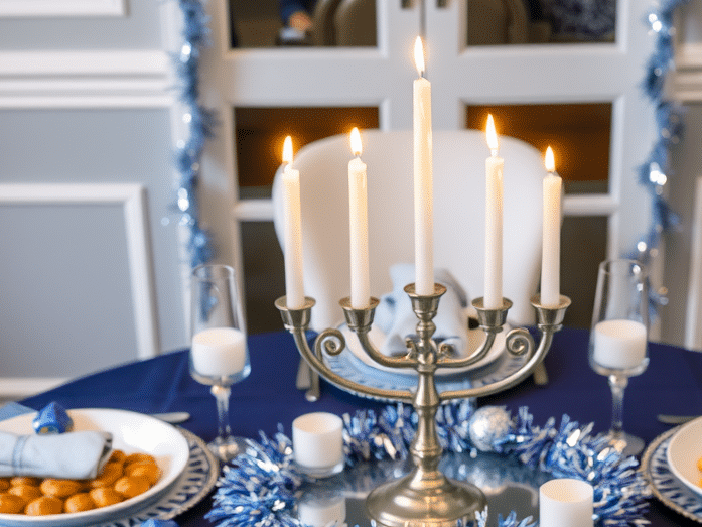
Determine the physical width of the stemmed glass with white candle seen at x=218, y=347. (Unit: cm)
6.2 cm
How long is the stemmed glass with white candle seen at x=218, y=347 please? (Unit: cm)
22.0 cm
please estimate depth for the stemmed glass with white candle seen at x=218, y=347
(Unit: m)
2.053 m
